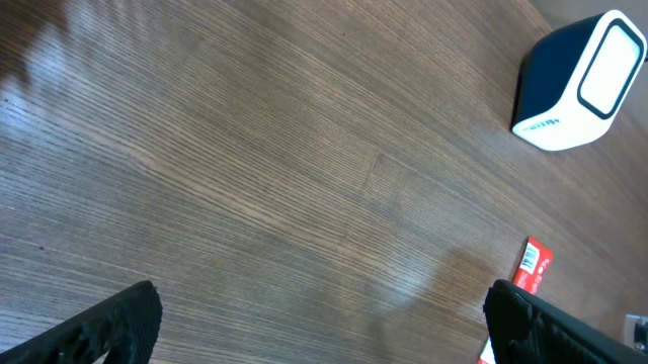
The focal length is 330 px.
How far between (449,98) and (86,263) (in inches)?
12.91

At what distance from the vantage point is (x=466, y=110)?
0.342 metres

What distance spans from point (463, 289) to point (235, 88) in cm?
28.2

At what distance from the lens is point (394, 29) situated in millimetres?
304

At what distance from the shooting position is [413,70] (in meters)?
0.311

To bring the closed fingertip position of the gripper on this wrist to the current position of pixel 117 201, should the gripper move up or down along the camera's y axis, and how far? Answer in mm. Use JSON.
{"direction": "up", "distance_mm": 22}

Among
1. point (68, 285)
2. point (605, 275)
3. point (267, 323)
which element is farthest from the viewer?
point (605, 275)

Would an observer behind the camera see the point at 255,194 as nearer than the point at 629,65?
Yes

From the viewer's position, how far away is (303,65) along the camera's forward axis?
0.259 meters

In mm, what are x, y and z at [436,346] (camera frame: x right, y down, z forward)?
(106, 154, 308)

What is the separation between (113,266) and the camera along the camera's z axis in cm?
19.5

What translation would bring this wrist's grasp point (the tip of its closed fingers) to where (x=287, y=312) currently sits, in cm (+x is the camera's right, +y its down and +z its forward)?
(-2.7, 6.2, 14.7)

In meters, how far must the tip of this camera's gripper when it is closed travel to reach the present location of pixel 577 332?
0.060

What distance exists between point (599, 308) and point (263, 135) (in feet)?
1.674

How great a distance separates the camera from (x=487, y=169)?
1.157 ft

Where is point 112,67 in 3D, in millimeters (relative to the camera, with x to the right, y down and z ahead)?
(-130, -71, 200)

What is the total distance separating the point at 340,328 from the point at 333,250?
6.3 cm

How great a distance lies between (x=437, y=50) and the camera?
32.8cm

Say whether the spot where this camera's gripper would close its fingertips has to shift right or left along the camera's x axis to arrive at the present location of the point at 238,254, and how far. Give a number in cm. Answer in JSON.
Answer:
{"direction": "left", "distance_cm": 5.9}

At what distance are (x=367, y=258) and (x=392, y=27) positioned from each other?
210 mm

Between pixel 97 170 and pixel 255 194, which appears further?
pixel 255 194

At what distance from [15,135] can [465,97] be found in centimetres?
36.2

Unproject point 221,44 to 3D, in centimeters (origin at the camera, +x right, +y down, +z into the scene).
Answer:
(-7.3, -9.8, 23.1)

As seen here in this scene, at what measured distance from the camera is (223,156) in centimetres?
22.7

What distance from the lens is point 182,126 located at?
21.7 cm

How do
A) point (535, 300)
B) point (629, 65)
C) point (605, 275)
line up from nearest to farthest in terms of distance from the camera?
1. point (535, 300)
2. point (629, 65)
3. point (605, 275)
